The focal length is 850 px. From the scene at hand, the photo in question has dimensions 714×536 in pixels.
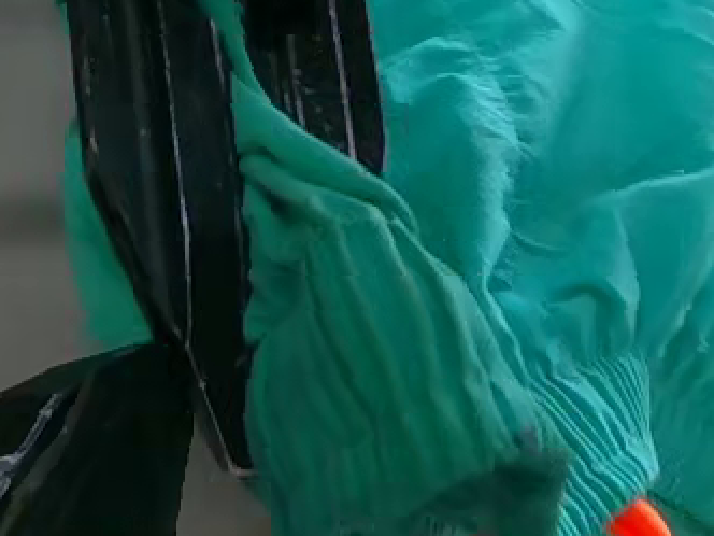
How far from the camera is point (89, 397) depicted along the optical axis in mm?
77

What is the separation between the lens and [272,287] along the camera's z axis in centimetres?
10.6

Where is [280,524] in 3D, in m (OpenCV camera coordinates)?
(-0.009, 0.030, 0.099)

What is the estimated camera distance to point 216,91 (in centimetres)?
11.4

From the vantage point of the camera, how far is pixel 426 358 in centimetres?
9.0

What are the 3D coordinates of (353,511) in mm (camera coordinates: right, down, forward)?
(0, 26, 91)

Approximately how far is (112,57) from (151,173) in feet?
0.06

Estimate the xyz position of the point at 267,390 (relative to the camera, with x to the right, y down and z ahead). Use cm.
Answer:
(-1.0, 1.4, 9.9)

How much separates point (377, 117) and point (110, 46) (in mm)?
38

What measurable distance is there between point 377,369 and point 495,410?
0.01 meters

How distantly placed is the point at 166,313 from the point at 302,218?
0.065ft

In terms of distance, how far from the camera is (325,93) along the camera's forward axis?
12.4 cm

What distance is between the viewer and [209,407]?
101 mm

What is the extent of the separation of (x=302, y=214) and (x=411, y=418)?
0.100 ft

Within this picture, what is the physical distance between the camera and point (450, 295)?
0.09 m

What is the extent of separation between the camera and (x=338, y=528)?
0.305 feet

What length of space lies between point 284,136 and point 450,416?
0.144 ft

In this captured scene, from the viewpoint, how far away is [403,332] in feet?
0.30
